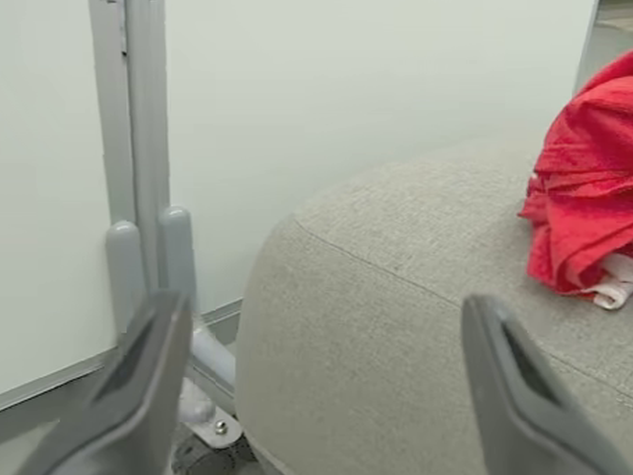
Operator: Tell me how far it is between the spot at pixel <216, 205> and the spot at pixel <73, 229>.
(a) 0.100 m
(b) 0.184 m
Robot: (b)
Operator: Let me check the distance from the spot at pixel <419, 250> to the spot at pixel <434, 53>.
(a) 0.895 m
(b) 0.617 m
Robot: (b)
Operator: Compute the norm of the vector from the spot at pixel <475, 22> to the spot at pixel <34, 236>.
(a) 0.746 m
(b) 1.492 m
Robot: (a)
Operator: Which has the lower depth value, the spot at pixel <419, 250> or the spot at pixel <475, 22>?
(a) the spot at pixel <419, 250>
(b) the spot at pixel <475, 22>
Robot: (a)
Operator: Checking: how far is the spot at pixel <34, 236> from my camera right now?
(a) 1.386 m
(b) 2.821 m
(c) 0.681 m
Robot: (c)
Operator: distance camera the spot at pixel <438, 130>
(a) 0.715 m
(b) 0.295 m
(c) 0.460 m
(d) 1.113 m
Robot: (d)
